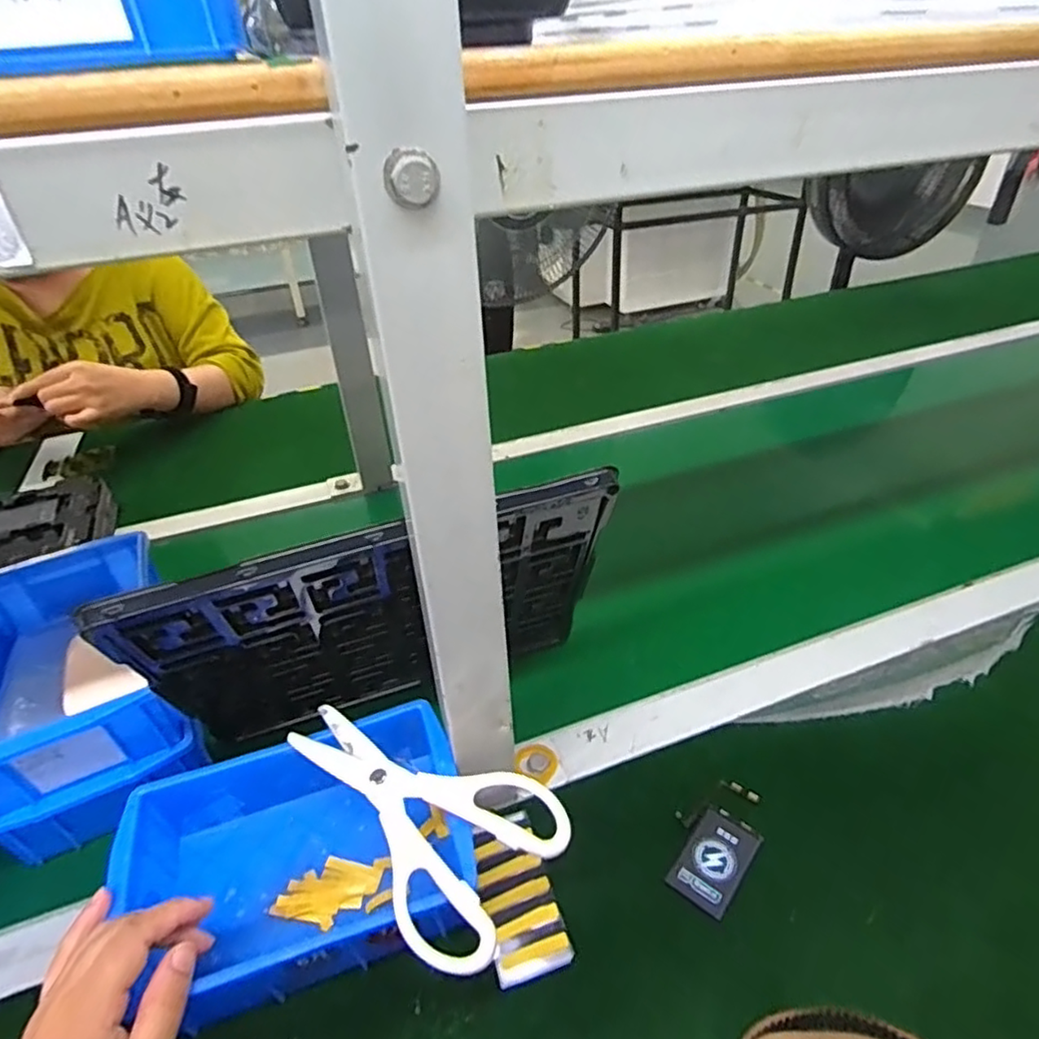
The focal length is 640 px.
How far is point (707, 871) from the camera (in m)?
0.41
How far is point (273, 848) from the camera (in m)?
0.37
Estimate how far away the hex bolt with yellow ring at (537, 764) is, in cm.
47.6
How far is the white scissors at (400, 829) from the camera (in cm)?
38.5
